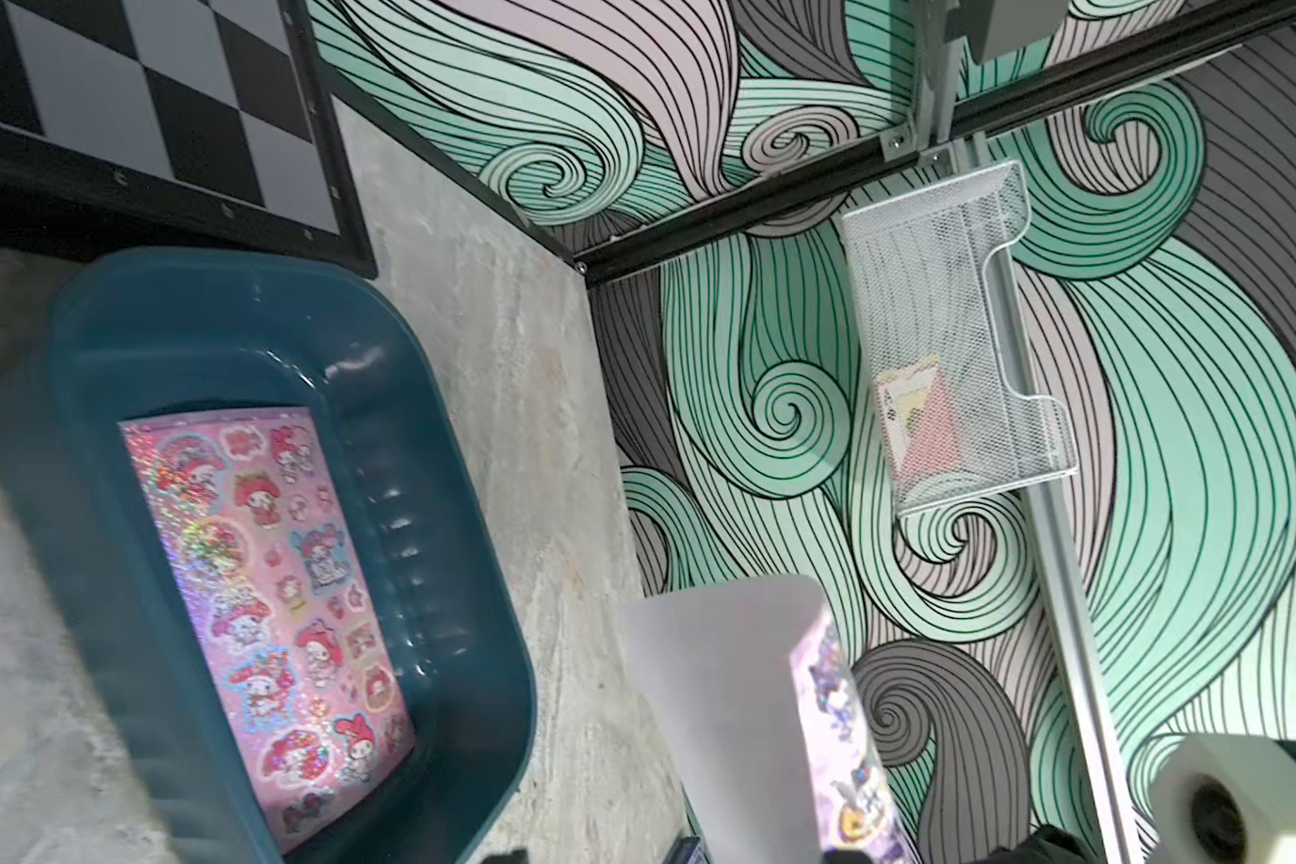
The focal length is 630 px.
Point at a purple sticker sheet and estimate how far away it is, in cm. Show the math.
Pixel: (232, 471)
Opposite edges: (211, 412), (354, 805)
Size in the image = sqrt((354 - 211)**2 + (805 - 412)**2) = 418 px
Physical size ~ 18.1 cm
Depth = focal length * physical size / size in the image = 630 * 18.1 / 418 = 27.3 cm
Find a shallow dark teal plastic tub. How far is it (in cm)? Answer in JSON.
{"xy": [182, 330], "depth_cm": 26.0}
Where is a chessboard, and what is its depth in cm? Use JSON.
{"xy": [100, 71], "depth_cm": 22.6}
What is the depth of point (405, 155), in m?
0.450
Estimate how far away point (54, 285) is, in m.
0.235
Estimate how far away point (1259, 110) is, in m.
0.568
